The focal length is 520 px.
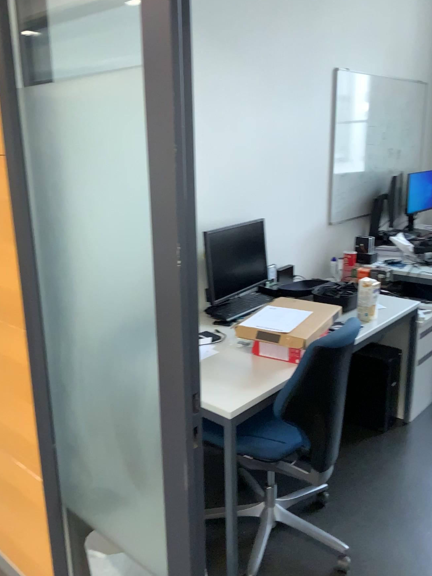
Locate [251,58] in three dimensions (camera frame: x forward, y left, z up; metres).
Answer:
(2.78, -0.19, 1.23)

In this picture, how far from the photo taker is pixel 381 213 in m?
4.03

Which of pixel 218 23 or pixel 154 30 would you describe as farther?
pixel 218 23

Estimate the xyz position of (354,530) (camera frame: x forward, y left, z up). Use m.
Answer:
(2.23, -0.58, -1.01)

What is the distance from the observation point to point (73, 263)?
1.27 meters

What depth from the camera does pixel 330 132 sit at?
3.49 metres

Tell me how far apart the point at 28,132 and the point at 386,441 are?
8.02 feet

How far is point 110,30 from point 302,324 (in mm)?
1413

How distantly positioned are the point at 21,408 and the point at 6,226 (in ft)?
2.04

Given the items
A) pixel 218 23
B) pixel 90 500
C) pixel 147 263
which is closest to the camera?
pixel 147 263

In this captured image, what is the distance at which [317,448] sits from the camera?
194 centimetres

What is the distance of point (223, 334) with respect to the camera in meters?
2.25

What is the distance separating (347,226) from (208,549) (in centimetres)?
256

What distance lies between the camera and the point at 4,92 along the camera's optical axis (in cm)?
132

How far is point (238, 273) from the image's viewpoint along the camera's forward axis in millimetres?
2720

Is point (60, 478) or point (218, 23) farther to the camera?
point (218, 23)

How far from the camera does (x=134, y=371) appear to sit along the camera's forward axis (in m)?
1.15

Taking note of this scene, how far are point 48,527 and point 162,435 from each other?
84cm

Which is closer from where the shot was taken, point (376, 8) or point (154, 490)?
point (154, 490)

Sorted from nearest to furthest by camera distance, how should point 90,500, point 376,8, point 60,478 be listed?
point 90,500 → point 60,478 → point 376,8

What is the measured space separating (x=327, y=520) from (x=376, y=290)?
1481mm

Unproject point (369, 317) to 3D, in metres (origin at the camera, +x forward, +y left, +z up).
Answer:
(2.21, -0.64, -0.12)

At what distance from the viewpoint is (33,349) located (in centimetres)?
150
